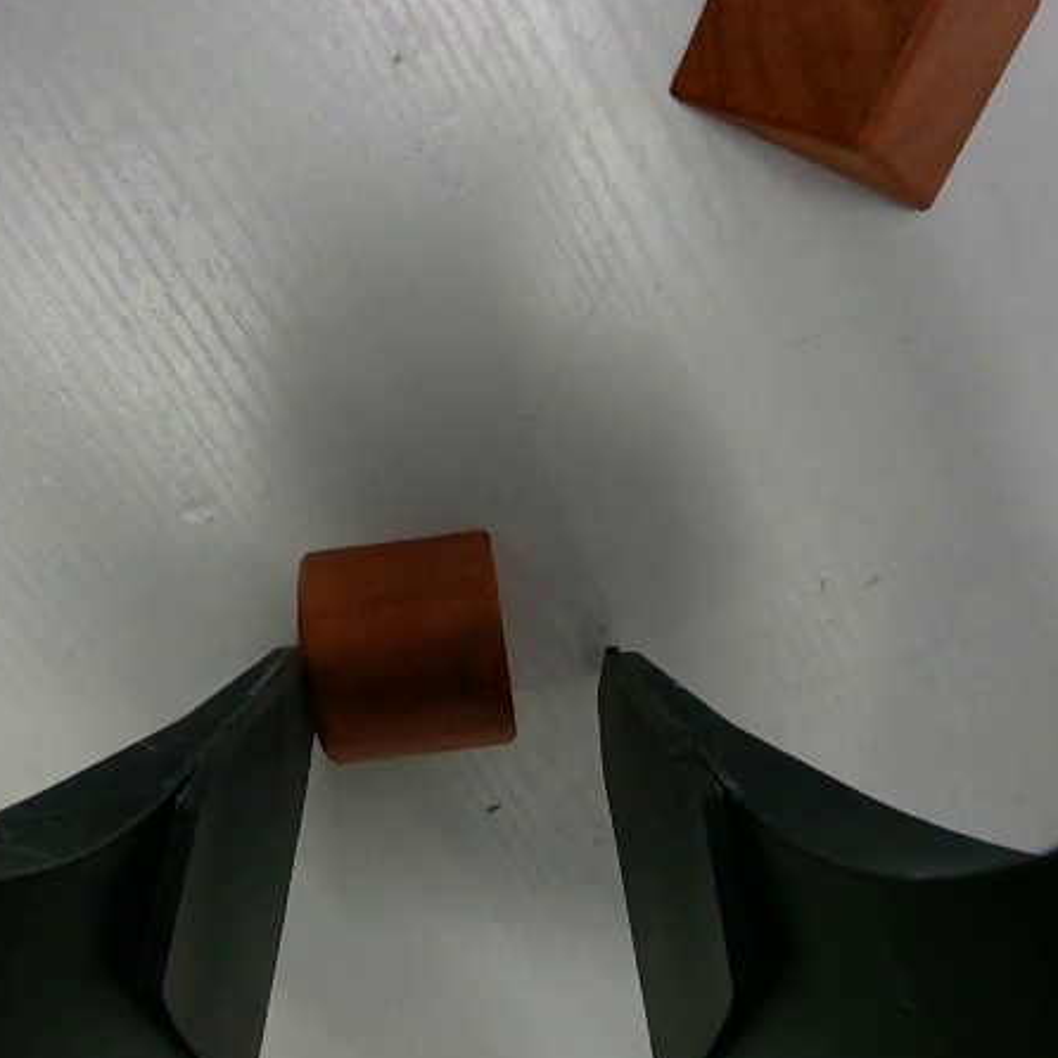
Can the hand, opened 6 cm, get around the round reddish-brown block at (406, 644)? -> yes
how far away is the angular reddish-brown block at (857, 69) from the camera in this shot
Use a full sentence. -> The angular reddish-brown block at (857, 69) is at a depth of 10.7 cm.
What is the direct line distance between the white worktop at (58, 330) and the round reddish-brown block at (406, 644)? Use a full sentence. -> The white worktop at (58, 330) and the round reddish-brown block at (406, 644) are 6.7 cm apart.
